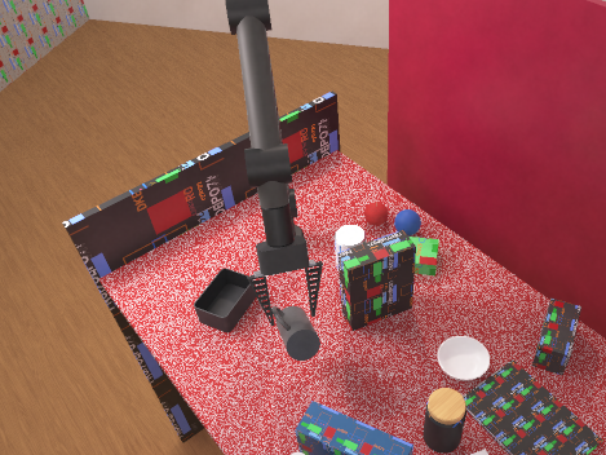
Input: Depth check: is pixel (527, 201) in front of pixel (386, 304) from the camera's point of view? Answer yes or no.
Output: No
Input: what depth is the mug at pixel (296, 332) at
Report lengths in centimetres.
Output: 109 cm
Input: Depth to the jar at pixel (445, 420), please. Report lengths in centimetres.
Output: 99 cm
Input: I'd like the distance from the camera to pixel (517, 265). Report lengths in centimetres.
Output: 168 cm
Input: Straight-line distance, the mug at pixel (296, 332) to the jar at pixel (445, 420) in centimetres?
Output: 31 cm
Input: Pixel (275, 247): less than 190 cm from camera? Answer yes or no.
Output: Yes
Input: From this vantage point, how far off is pixel (379, 259) in centimetres?
Output: 116 cm
